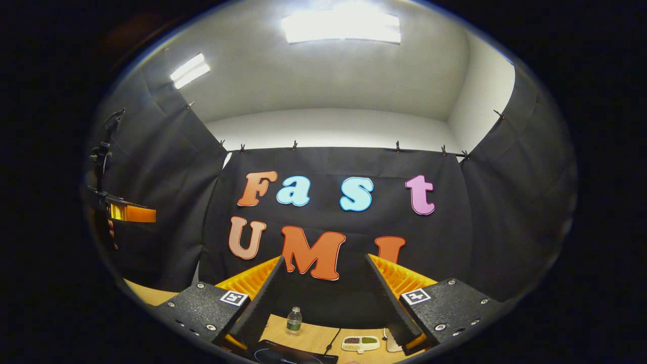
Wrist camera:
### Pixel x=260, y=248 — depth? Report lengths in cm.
I'd say 84.6 cm.

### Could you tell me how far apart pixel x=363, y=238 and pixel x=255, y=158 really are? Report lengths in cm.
approx 93.9 cm

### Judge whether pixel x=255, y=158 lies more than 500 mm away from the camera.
Yep

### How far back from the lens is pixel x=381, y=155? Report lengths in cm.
About 92.7 cm from the camera.

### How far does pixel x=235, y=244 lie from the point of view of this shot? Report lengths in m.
Its depth is about 0.881 m.

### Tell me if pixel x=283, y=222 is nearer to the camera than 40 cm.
Nope

